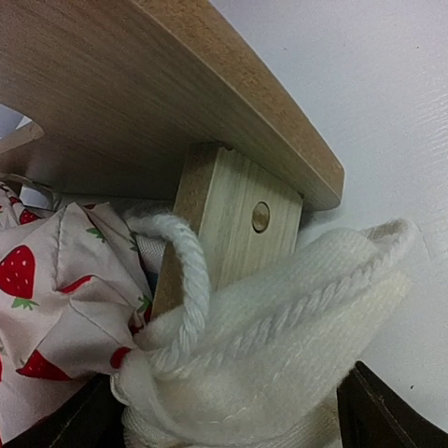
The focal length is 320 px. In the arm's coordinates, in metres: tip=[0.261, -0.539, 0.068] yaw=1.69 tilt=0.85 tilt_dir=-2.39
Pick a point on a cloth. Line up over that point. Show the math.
Cloth: at (51, 296)
Going straight down, the gripper lands at: (237, 382)
Error right in the picture ≈ -0.038 m
Error up in the picture ≈ 0.027 m
Picture right, in the arm's axes = (cos(yaw), sin(yaw)) = (cos(1.69), sin(1.69)) = (-0.119, 0.993)
Picture up, in the arm's axes = (-sin(yaw), cos(yaw)) = (-0.993, -0.119)
Move = error right × picture right + error up × picture up = -0.038 × (-0.119, 0.993) + 0.027 × (-0.993, -0.119) = (-0.022, -0.041) m
New position = tip + move = (0.261, -0.539) + (-0.022, -0.041) = (0.239, -0.580) m
Distance to move = √((-0.022)² + (-0.041)²) = 0.047 m
Lined up to begin with (within 0.02 m)? 0.047 ≥ 0.02, so no
